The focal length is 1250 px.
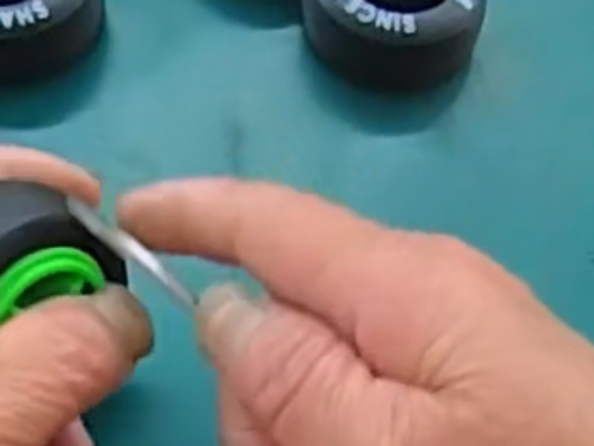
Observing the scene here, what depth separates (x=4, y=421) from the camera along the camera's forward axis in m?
0.217

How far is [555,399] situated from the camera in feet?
0.645

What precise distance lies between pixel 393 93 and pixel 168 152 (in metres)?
0.065

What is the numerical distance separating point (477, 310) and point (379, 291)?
17mm

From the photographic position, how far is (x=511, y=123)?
34.8 cm

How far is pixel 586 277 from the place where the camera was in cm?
31.7

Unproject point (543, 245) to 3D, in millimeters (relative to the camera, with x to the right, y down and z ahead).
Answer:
(64, 6, 322)

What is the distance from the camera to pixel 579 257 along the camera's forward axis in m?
0.320

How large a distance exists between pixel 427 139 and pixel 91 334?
139 mm

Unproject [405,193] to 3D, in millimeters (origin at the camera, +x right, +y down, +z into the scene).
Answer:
(29, -8, 330)

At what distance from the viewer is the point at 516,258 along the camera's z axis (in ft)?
1.050

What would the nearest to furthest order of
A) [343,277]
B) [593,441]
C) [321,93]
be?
[593,441] → [343,277] → [321,93]

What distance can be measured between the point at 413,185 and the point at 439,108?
30 mm

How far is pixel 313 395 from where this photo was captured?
0.689 ft

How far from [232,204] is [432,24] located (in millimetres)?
121

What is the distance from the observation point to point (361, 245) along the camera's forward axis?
21.8cm

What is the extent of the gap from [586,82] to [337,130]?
7.6 cm

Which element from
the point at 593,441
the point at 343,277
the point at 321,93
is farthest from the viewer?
the point at 321,93

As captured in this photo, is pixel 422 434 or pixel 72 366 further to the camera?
pixel 72 366

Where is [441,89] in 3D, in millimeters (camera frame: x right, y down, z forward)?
(41, -37, 355)

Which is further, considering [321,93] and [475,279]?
[321,93]

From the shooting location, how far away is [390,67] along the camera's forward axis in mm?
350

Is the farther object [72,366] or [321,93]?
[321,93]
